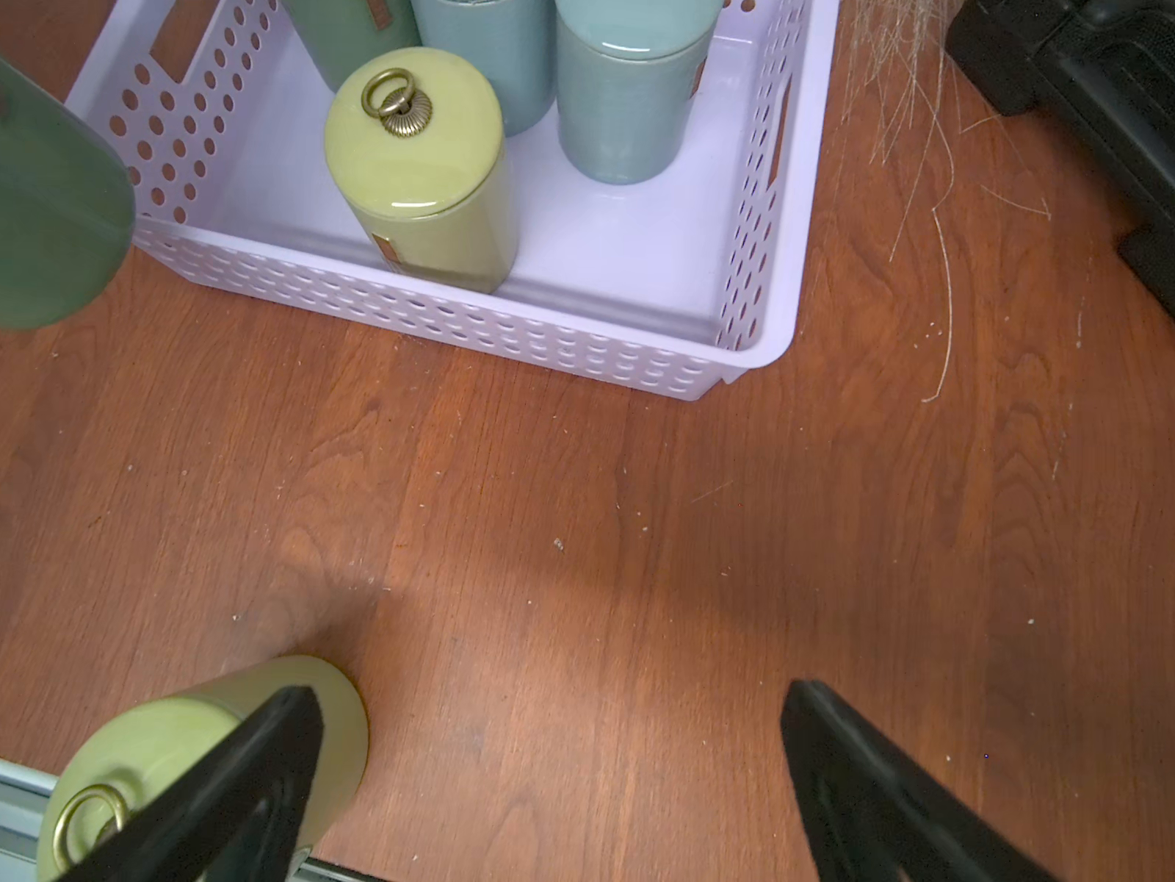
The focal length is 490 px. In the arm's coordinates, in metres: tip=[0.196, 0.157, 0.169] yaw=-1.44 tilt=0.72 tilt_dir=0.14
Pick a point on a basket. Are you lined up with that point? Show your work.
Basket: at (648, 295)
Where the gripper would land if lowered vertically: (558, 627)
Gap right in the image ≈ 0.052 m
Gap up in the image ≈ 0.170 m
Image right, in the arm's axes = (cos(yaw), sin(yaw)) = (cos(-1.44), sin(-1.44)) = (0.130, -0.991)
Image up, in the arm's axes = (-sin(yaw), cos(yaw)) = (0.991, 0.130)
Move = gap right × image right + gap up × image up = 0.052 × (0.130, -0.991) + 0.170 × (0.991, 0.130) = (0.175, -0.029) m
Target = tip + move = (0.196, 0.157) + (0.175, -0.029) = (0.371, 0.128) m
Length of the move = √(0.175² + (-0.029)²) = 0.177 m
Lined up (within 0.02 m)? 0.177 ≥ 0.02, so no
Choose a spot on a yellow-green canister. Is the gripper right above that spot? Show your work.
Yellow-green canister: at (413, 136)
Where the gripper would land if lowered vertically: (558, 627)
Gap right in the image ≈ -0.060 m
Gap up in the image ≈ 0.187 m
Image right, in the arm's axes = (cos(yaw), sin(yaw)) = (cos(-1.44), sin(-1.44)) = (0.130, -0.991)
Image up, in the arm's axes = (-sin(yaw), cos(yaw)) = (0.991, 0.130)
Move = gap right × image right + gap up × image up = -0.060 × (0.130, -0.991) + 0.187 × (0.991, 0.130) = (0.178, 0.084) m
Target = tip + move = (0.196, 0.157) + (0.178, 0.084) = (0.374, 0.241) m
Length of the move = √(0.178² + 0.084²) = 0.197 m
Lined up (within 0.02 m)? 0.197 ≥ 0.02, so no
